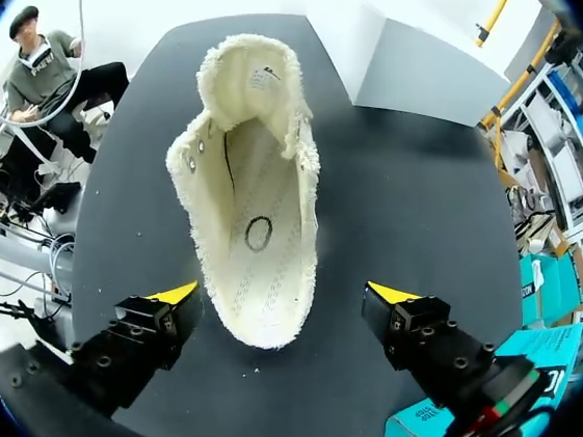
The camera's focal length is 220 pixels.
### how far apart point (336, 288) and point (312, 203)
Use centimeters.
10 cm

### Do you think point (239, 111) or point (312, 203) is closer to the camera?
point (312, 203)

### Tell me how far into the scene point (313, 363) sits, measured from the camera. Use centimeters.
16 cm

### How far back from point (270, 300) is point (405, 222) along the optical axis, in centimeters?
5 cm

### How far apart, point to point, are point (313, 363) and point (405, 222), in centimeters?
17 cm

